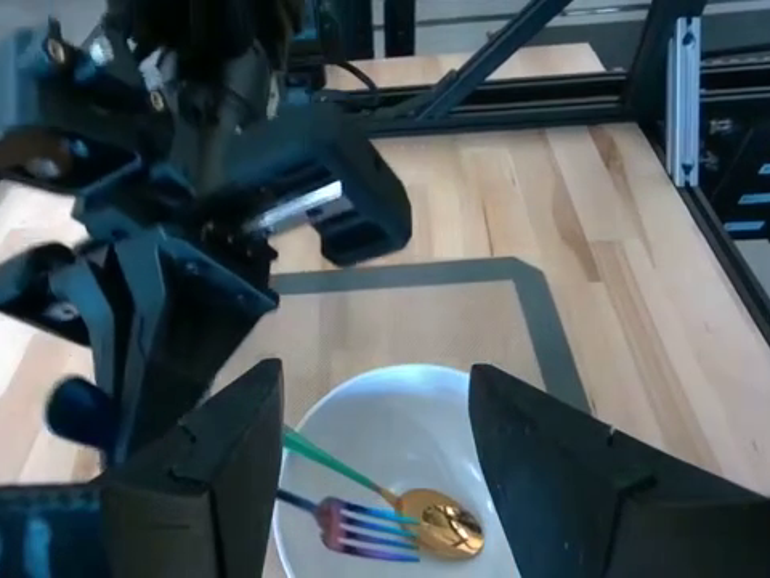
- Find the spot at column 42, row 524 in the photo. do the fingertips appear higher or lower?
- higher
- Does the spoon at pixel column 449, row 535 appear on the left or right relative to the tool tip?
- right
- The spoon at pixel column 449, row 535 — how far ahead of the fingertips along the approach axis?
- 0.134 meters
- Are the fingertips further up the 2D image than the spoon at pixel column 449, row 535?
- yes
